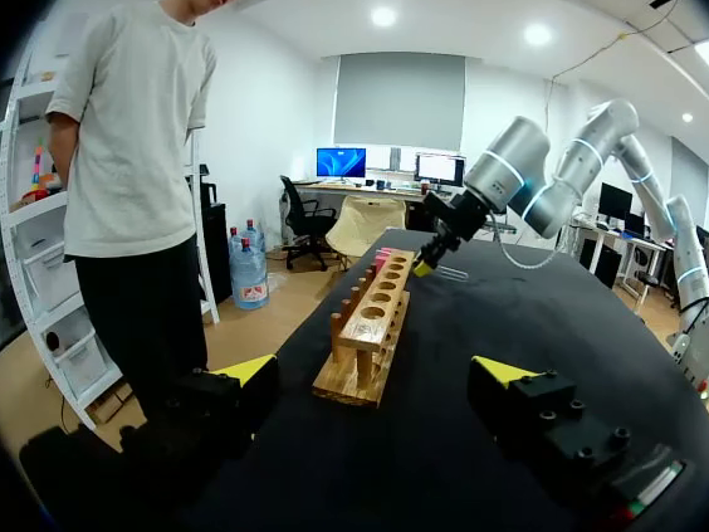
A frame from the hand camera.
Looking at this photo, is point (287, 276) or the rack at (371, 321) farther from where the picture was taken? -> Point (287, 276).
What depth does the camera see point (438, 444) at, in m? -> 0.187 m.
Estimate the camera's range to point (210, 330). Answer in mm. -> 1474 mm.
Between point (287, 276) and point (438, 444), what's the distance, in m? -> 2.218 m.
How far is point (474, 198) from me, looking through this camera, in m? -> 0.438 m.
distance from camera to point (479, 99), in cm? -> 231.6 cm.
